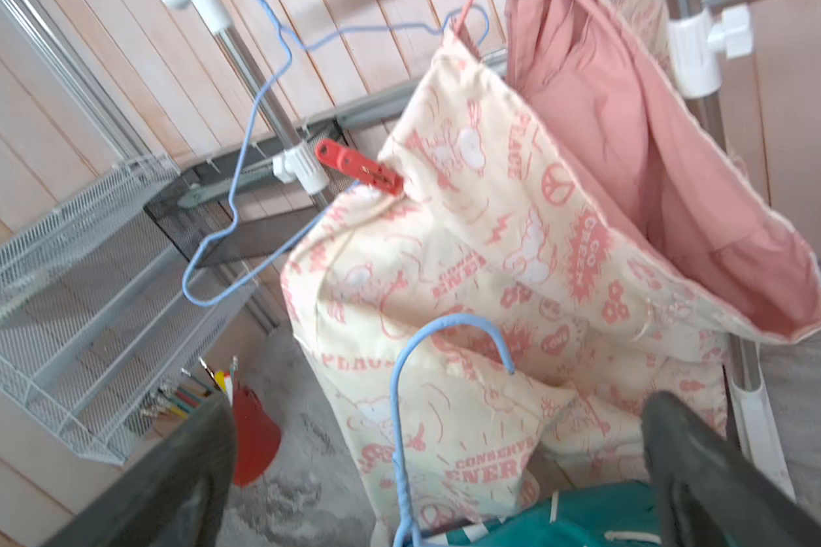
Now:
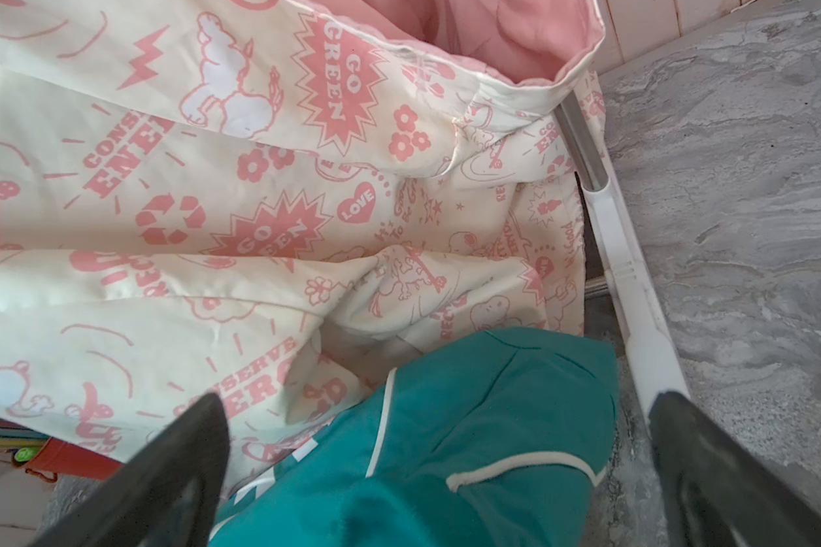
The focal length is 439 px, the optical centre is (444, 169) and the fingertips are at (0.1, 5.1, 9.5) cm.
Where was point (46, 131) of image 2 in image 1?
[434, 257]
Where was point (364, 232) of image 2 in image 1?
[552, 363]
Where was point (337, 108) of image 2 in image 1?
[580, 276]
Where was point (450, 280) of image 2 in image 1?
[613, 428]
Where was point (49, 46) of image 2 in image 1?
[463, 216]
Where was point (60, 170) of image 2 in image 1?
[427, 278]
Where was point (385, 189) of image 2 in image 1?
[577, 334]
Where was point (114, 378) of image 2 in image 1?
[435, 426]
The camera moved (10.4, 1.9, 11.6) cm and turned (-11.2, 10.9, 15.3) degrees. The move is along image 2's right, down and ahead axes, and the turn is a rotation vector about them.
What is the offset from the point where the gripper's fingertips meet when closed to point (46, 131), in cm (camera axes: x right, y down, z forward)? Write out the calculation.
Same point in image 1: (434, 257)
Lens distortion: small
Corrected for the turn = (434, 257) rotated by (11.2, -10.9, -15.3) degrees = (363, 182)
Shift in x = 363 − 46 = 317 px
Pixels from centre = 363 − 444 = -81 px
Depth = (focal length × move right − pixels from centre × move ahead) ÷ shift = (439 × 10.4 − (-81) × 11.6) ÷ 317 = (4565.6 − (-939.6)) ÷ 317 = 5505.2 ÷ 317 = 17.4 cm
Right of the camera = (x − centre x) × depth ÷ focal length = (46 − 444) × 17.4 ÷ 439 = -15.8 cm
Down from the camera = (y − centre y) × depth ÷ focal length = (131 − 169) × 17.4 ÷ 439 = -1.5 cm
Offset = (right, down, depth) − fingertips = (-15.8, -1.5, 17.4) − (0.1, 5.1, 9.5) = (-15.9, -6.6, 7.9) cm
Between the fingers? no
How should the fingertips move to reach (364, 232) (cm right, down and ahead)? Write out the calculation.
Same point in image 1: (552, 363)
Lens distortion: small
Corrected for the turn = (552, 363) rotated by (11.2, -10.9, -15.3) degrees = (495, 242)
Shift in x = 495 − 364 = 131 px
Pixels from centre = 495 − 444 = 51 px
Depth = (focal length × move right − pixels from centre × move ahead) ÷ shift = (439 × 10.4 − 51 × 11.6) ÷ 131 = (4565.6 − 591.6) ÷ 131 = 3974 ÷ 131 = 30.3 cm
Right of the camera ≈ -5.6 cm
Down from the camera ≈ 4.1 cm
Offset = (right, down, depth) − fingertips = (-5.6, 4.1, 30.3) − (0.1, 5.1, 9.5) = (-5.7, -1.0, 20.8) cm
Between the fingers? no
